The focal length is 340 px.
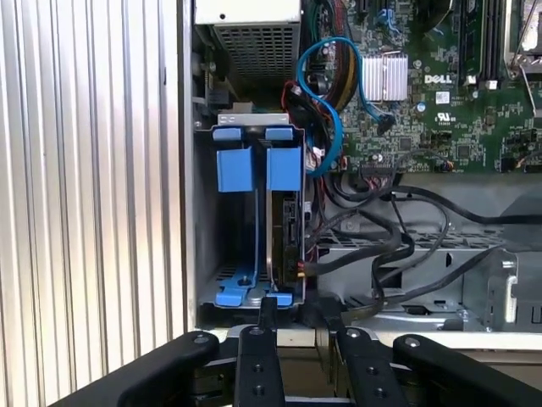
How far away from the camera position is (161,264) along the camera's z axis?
1.248ft

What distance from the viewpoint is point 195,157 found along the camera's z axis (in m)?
0.210

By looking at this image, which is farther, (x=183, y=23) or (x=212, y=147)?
(x=212, y=147)

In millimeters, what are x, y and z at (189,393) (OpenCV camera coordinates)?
(-26, 58, 103)

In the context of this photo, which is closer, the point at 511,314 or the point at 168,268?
the point at 511,314

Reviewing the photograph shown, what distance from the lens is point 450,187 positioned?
0.346 metres

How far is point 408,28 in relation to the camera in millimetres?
323

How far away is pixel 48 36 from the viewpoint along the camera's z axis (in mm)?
364

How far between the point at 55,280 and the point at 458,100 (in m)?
0.482

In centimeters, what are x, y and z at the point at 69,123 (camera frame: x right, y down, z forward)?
(-22.7, -9.4, 37.0)

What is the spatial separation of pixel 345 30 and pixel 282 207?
154 millimetres

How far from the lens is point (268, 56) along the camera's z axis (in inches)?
9.59

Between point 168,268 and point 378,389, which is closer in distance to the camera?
point 378,389

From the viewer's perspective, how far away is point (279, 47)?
0.228 m

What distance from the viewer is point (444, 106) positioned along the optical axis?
1.077 ft

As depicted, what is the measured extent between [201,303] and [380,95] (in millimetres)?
254

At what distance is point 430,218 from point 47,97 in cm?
43.7

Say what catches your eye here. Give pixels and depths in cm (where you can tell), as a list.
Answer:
- blue cable (335, 120)
- drive cage (205, 213): 24.4 cm
- disk (285, 222): 21.5 cm
